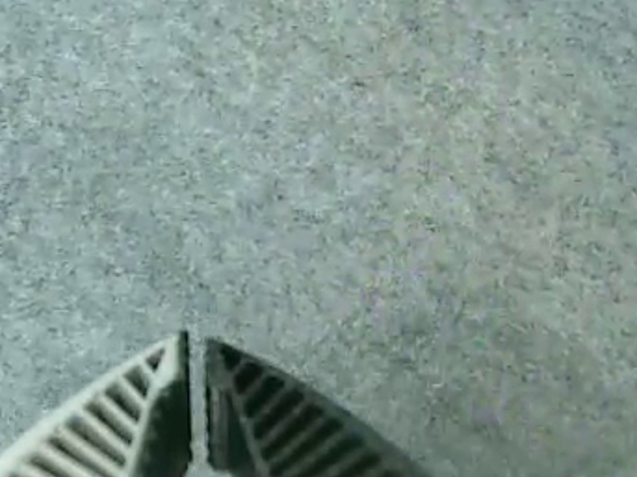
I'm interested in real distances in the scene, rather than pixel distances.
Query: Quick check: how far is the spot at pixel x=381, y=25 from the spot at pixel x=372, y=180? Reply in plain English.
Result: distance from the spot at pixel x=381, y=25 to the spot at pixel x=372, y=180 is roughly 6.9 cm
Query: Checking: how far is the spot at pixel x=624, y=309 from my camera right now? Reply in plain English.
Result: The camera is separated from the spot at pixel x=624, y=309 by 32.5 cm.
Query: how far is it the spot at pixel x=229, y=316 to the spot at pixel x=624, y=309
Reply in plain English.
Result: A string stretched from the spot at pixel x=229, y=316 to the spot at pixel x=624, y=309 would measure 14.9 cm.
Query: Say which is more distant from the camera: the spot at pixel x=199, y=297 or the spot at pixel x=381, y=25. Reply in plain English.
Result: Of the spot at pixel x=199, y=297 and the spot at pixel x=381, y=25, the camera is farther from the spot at pixel x=381, y=25.
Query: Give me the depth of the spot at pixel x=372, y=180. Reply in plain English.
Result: The spot at pixel x=372, y=180 appears at a camera distance of 32.1 cm.
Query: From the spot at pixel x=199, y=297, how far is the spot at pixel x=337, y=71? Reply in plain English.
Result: Measured point to point, the spot at pixel x=199, y=297 and the spot at pixel x=337, y=71 are 10.7 cm apart.
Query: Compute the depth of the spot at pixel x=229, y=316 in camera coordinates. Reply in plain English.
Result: Along the camera's viewing axis, the spot at pixel x=229, y=316 is 29.5 cm out.
